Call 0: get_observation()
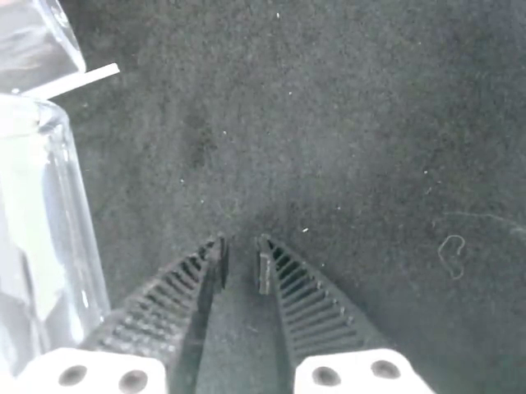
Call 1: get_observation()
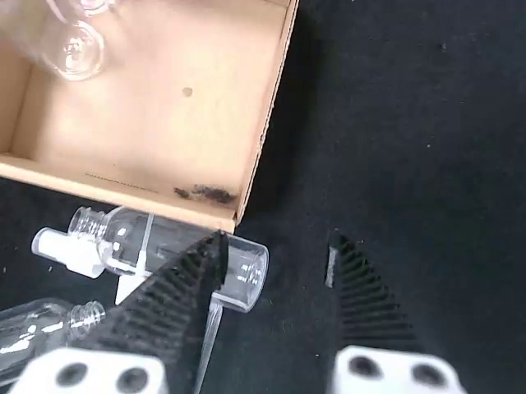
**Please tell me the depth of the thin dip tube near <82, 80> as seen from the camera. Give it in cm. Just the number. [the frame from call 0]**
15

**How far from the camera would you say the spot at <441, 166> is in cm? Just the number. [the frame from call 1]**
24

